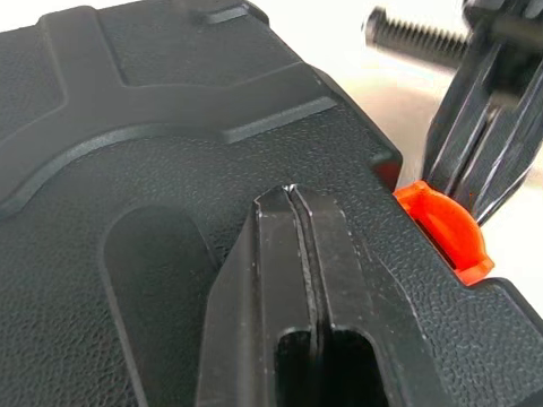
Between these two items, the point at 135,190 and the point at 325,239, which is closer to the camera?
the point at 325,239

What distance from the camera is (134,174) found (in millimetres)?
106

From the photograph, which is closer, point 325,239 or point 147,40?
point 325,239

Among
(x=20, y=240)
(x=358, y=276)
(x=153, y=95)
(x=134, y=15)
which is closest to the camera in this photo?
(x=358, y=276)

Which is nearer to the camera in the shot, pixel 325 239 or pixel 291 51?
pixel 325 239

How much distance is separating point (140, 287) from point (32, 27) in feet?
0.34

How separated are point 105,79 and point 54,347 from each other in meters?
0.08

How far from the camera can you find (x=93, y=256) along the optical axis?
0.09 meters

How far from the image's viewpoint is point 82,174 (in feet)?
0.34

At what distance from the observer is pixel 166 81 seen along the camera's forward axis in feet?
0.41

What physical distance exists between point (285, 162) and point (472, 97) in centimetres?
6.4

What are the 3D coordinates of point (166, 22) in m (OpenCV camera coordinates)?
(-0.035, -0.061, 0.144)

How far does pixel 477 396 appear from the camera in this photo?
0.269 ft

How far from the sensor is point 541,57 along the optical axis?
127 mm

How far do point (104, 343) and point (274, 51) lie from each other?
97mm

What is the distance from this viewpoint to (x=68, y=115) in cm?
11.5

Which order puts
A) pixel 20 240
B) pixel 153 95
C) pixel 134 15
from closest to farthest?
1. pixel 20 240
2. pixel 153 95
3. pixel 134 15

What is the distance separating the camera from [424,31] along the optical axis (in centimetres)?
16.6

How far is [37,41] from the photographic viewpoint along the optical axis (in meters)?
0.14

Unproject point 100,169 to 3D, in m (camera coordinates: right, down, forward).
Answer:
(-0.042, -0.008, 0.106)

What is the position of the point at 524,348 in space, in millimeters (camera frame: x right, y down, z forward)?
(48, 28, 88)

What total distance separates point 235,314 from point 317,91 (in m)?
0.08

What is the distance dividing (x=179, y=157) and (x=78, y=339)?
0.158 ft
